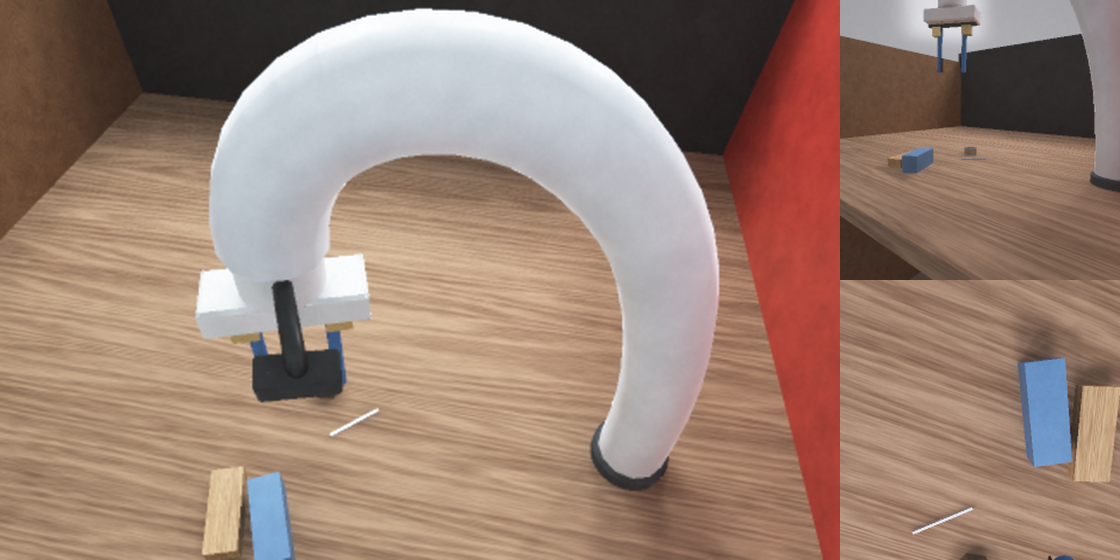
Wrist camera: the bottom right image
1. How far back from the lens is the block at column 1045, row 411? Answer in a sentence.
The camera's distance to the block at column 1045, row 411 comes out to 337mm.
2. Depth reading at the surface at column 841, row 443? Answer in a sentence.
The camera depth at the surface at column 841, row 443 is 369mm.
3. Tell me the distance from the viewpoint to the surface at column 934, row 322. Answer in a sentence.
By my estimate, the surface at column 934, row 322 is 357mm from the camera.
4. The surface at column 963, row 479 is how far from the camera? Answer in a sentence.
By my estimate, the surface at column 963, row 479 is 383mm from the camera.
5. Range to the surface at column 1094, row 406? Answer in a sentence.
The surface at column 1094, row 406 has a depth from the camera of 357mm.
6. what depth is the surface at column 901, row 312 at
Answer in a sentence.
The estimated depth of the surface at column 901, row 312 from the camera is 353mm.
